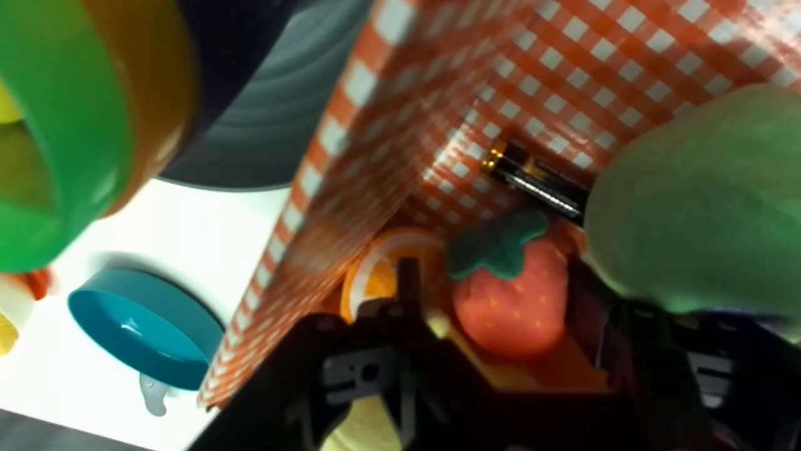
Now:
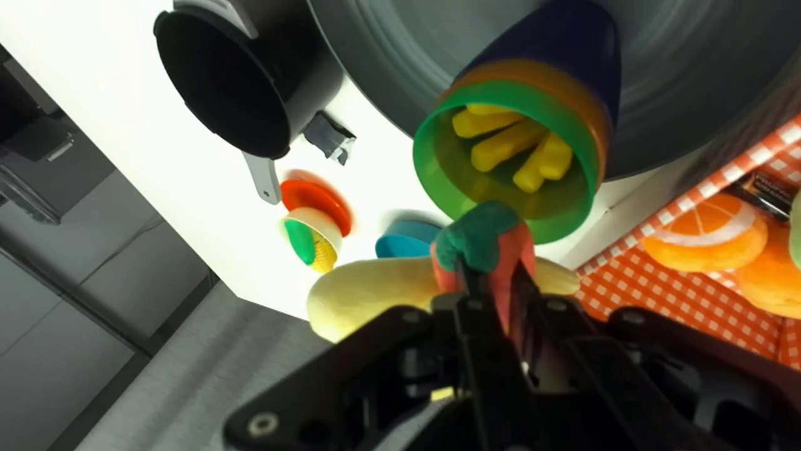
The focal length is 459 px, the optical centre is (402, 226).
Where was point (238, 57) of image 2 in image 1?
out of view
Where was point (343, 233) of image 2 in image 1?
[36, 296]
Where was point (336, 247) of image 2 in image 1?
[17, 319]
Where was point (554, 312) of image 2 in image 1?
on the gripper
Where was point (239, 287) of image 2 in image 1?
out of view
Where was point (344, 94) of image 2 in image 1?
out of view
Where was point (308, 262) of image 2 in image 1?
out of view
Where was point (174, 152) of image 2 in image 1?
out of view
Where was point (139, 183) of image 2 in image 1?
out of view
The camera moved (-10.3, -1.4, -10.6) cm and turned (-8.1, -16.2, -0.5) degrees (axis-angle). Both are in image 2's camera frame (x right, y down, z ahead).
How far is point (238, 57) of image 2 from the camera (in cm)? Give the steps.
Same point in image 1: out of view, so can't triangulate
Depth by eye ≈ 37.4 cm
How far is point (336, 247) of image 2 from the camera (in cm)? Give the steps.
Same point in image 1: (17, 319)
Lens distortion: small
Without the rotation = (17, 319) rotated by (8.1, 16.2, 0.5) degrees = (203, 241)
Disparity in x = 203 - 336 = -133 px
Pixels from centre = 203 - 402 = -199 px
Depth = (focal length * move right - pixels from centre * move ahead) / disparity = (459 * (-10.3) - (-199) * (-10.6)) / (-133) = (-4727.7 - 2109.4) / (-133) = -6837.1 / (-133) = 51.4 cm
